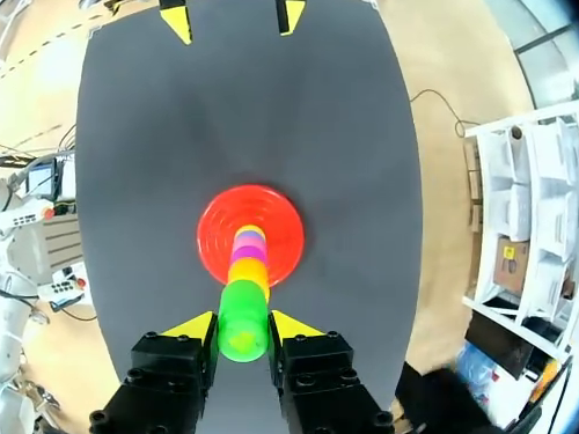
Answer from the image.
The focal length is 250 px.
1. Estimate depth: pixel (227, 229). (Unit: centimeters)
36.8 centimeters
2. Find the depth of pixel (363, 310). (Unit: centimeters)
44.2 centimeters
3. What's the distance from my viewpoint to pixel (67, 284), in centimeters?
41.3 centimeters
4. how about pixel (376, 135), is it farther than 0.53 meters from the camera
no
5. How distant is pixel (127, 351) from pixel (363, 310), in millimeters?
499 millimeters
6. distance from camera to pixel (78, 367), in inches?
36.3 inches
